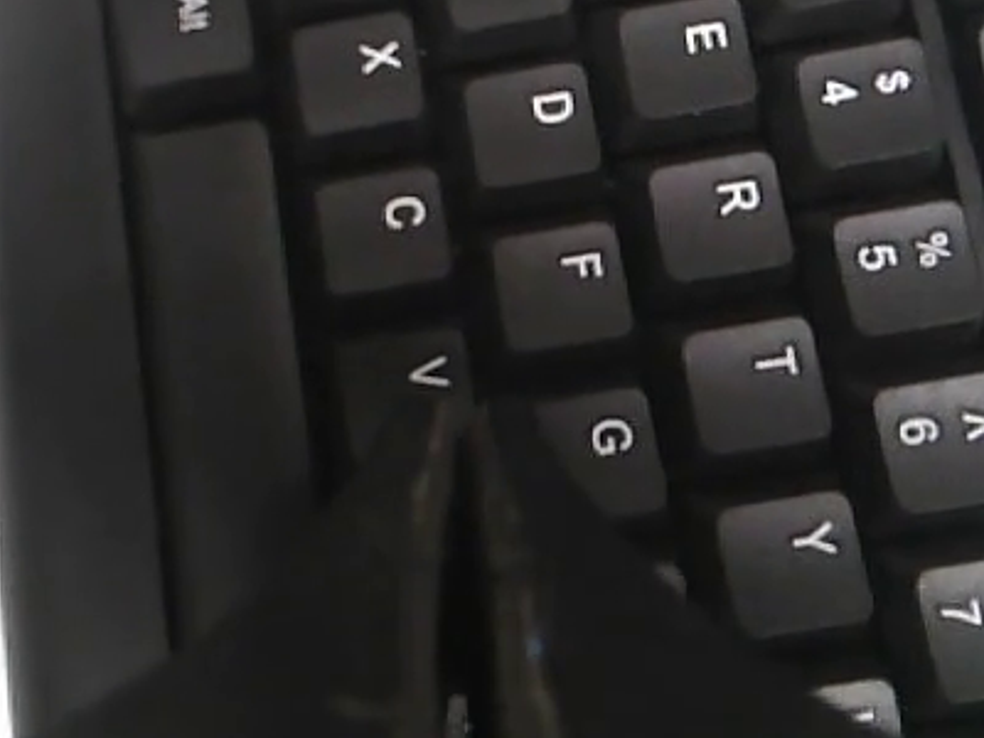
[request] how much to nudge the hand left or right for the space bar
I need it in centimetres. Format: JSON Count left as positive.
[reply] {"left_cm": 2.5}
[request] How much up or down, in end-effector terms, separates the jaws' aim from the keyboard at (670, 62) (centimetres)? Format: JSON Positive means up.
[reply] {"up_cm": 4.1}
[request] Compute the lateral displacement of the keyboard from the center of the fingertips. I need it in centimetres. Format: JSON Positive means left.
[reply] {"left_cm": -2.5}
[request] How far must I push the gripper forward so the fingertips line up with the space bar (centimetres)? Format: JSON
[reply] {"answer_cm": 1.6}
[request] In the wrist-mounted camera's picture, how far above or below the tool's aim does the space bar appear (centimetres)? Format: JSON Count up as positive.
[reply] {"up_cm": 0.3}
